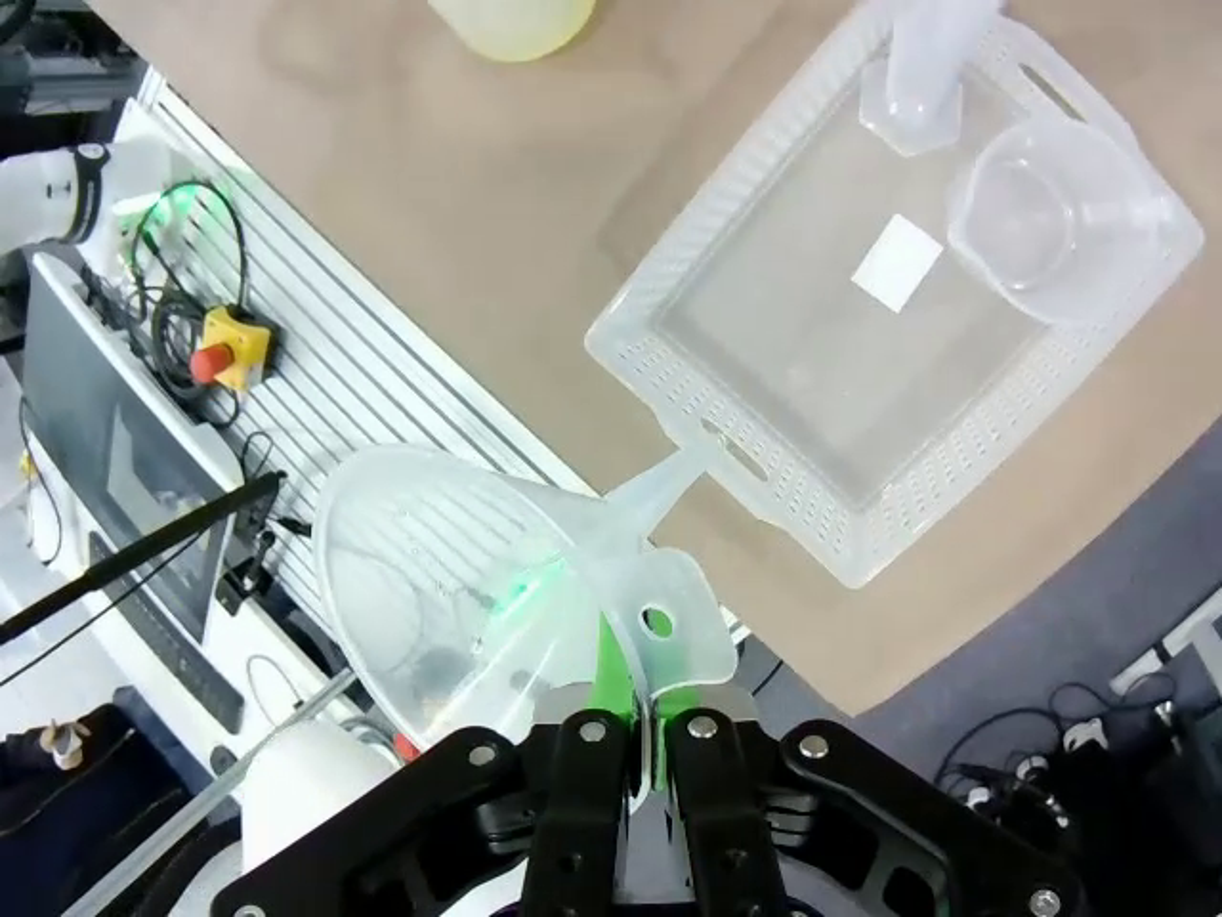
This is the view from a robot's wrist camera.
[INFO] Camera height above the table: 43.4 centimeters.
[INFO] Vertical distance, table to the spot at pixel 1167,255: 6.1 centimeters.
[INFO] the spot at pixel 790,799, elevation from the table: 35.7 centimeters.
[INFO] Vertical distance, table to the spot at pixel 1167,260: 6.2 centimeters.
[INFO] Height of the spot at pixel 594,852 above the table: 38.2 centimeters.
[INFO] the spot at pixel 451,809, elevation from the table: 38.0 centimeters.
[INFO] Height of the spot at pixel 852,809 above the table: 36.2 centimeters.
